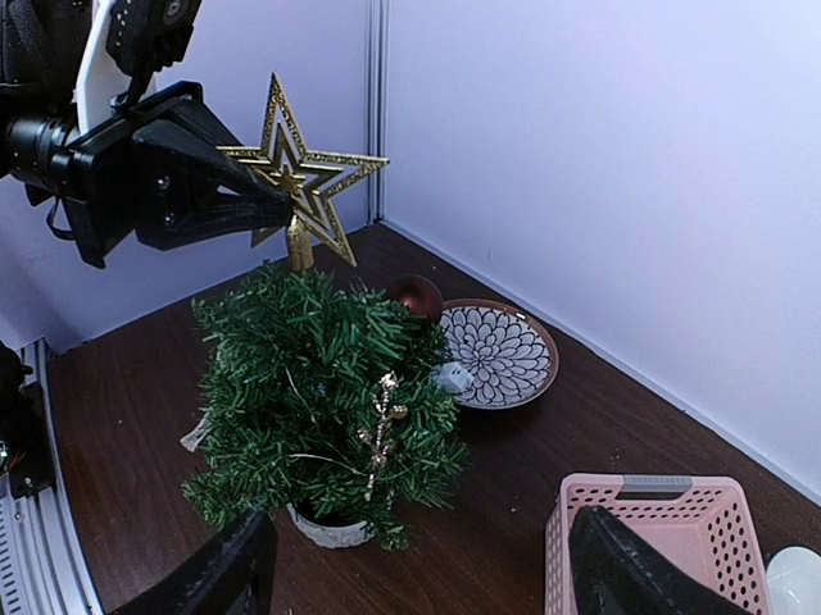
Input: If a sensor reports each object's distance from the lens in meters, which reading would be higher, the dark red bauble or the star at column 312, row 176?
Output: The dark red bauble
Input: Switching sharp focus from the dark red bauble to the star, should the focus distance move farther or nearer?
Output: Nearer
